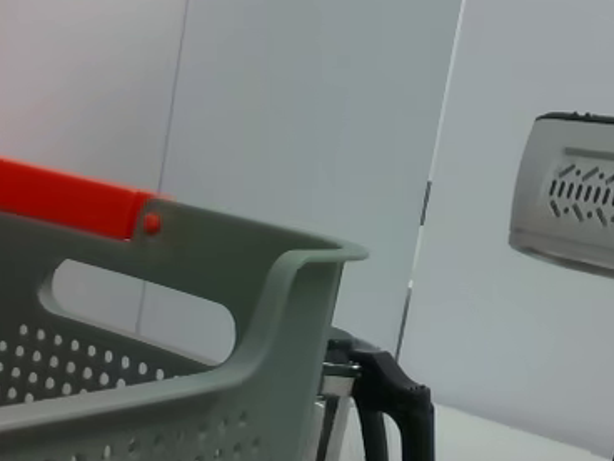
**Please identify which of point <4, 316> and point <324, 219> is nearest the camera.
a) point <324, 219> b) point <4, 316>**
b

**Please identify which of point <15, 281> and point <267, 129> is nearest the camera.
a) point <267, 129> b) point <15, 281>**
b

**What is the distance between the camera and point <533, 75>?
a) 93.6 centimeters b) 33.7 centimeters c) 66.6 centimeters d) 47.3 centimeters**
a

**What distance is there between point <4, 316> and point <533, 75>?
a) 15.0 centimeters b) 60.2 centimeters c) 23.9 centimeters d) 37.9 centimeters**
b

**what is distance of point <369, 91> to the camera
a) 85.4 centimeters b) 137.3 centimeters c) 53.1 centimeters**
a

